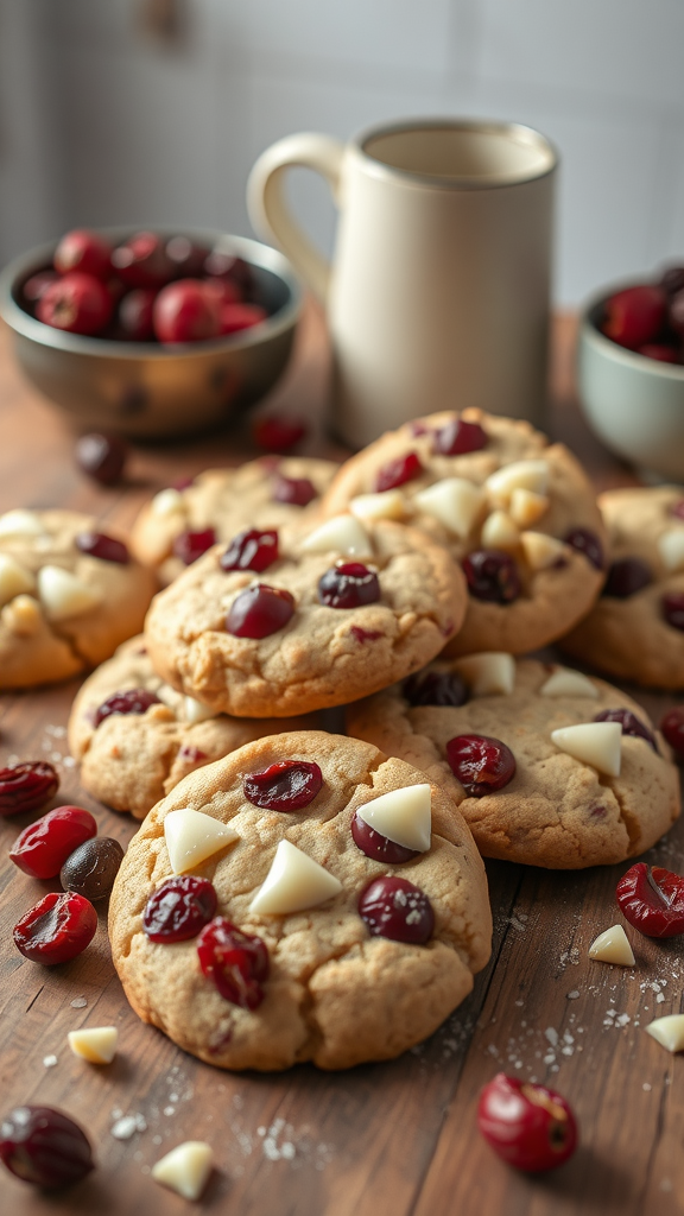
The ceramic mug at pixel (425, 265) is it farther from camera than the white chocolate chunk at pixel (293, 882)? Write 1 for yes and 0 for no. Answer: 1
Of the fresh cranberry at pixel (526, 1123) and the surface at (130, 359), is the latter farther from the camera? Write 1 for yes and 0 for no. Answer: 1
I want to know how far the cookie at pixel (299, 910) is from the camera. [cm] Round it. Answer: 34
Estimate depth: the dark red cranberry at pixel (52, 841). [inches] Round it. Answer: 15
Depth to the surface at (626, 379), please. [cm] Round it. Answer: 48
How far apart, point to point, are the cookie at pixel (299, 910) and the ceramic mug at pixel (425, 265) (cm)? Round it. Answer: 21
